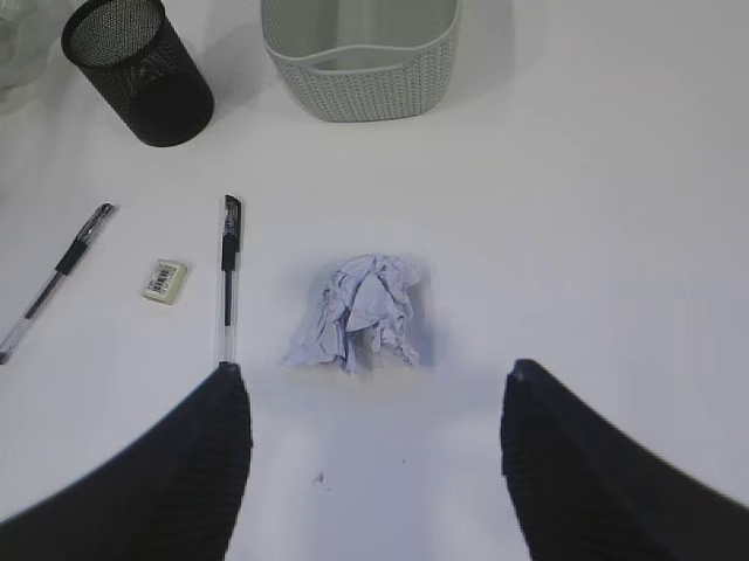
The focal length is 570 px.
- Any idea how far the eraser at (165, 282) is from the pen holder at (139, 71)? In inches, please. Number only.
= 6.3
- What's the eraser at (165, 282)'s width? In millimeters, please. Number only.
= 27
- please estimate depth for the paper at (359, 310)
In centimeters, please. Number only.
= 38.6
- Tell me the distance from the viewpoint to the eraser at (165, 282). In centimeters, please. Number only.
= 44.8
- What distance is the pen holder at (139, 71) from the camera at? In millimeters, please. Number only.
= 439
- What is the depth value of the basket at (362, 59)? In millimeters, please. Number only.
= 411
